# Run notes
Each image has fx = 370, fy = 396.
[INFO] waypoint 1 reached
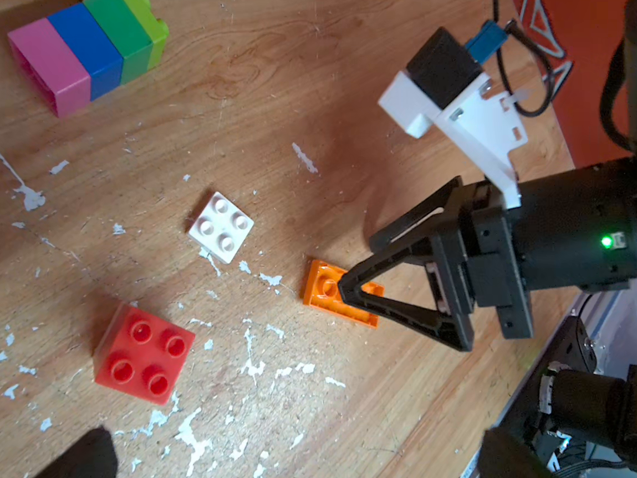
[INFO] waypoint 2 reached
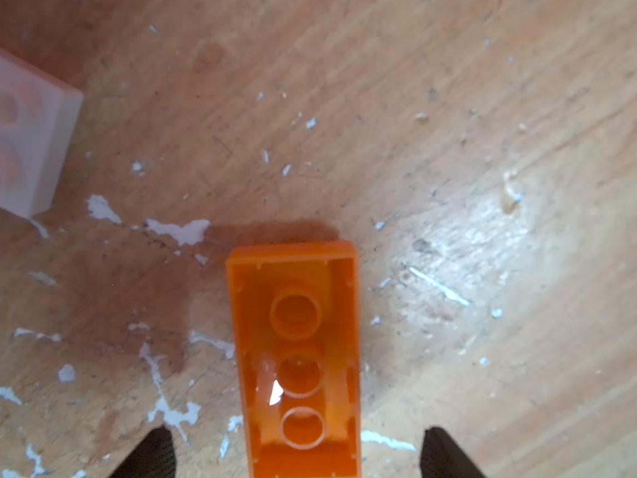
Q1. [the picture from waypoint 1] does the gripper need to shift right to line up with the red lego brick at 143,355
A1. No.

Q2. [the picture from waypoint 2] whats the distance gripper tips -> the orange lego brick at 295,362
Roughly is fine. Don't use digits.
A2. Two centimetres.

